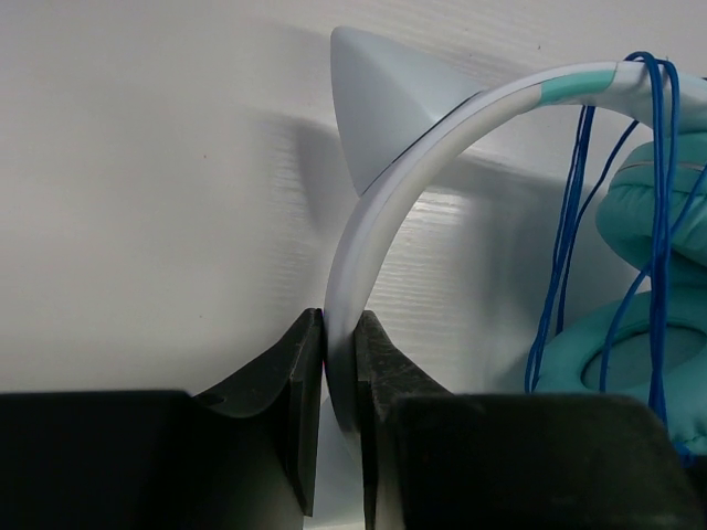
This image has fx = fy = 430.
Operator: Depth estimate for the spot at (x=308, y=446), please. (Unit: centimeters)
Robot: 10.1
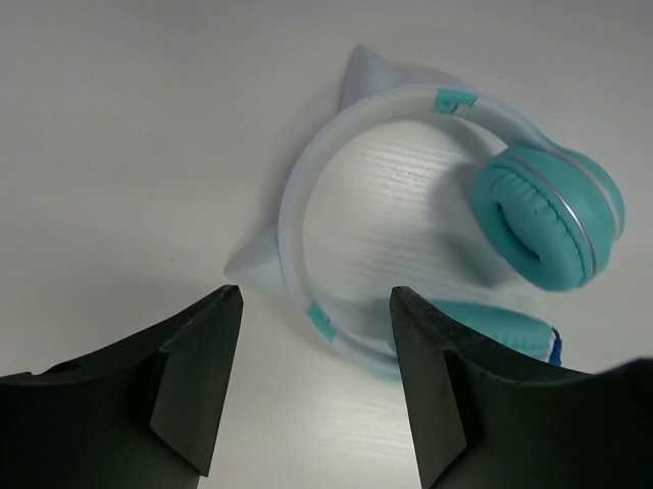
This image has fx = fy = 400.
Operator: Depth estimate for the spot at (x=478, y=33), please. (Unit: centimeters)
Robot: 25.9
